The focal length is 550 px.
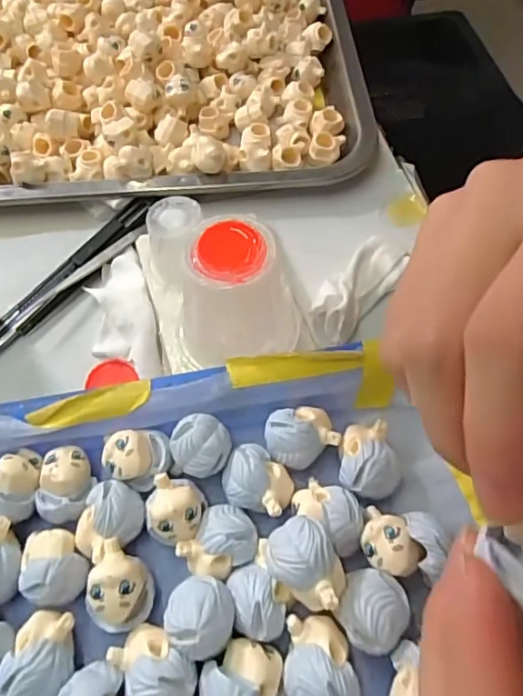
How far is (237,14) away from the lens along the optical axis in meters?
0.354

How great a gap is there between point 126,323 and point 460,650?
19.7cm

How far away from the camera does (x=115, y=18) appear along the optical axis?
37.6 cm

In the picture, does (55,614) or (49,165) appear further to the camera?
(49,165)

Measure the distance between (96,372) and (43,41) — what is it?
9.87 inches

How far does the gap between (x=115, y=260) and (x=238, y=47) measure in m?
0.173

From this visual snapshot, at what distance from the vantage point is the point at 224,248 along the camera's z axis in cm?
21.7

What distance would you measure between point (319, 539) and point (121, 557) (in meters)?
0.071

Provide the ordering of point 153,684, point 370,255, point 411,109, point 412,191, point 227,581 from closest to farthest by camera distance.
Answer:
point 153,684 → point 227,581 → point 370,255 → point 412,191 → point 411,109

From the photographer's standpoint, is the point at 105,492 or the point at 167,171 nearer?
the point at 105,492

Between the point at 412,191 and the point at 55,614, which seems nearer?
the point at 55,614

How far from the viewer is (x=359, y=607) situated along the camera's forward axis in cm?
20.1

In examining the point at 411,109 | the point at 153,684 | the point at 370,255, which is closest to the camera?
the point at 153,684

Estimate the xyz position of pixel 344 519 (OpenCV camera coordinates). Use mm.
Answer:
(28, 58, 215)

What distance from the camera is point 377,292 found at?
0.932 ft

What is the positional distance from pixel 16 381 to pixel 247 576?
0.147 metres

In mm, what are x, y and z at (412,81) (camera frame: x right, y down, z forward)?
(168, -308, 595)

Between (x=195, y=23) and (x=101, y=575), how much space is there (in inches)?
13.72

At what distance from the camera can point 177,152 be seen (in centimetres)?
31.2

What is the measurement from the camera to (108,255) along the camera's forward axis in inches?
11.62

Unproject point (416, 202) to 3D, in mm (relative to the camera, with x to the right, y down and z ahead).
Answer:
(88, -89, 318)

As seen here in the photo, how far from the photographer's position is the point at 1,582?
21.0 cm

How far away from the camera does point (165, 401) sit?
232 mm
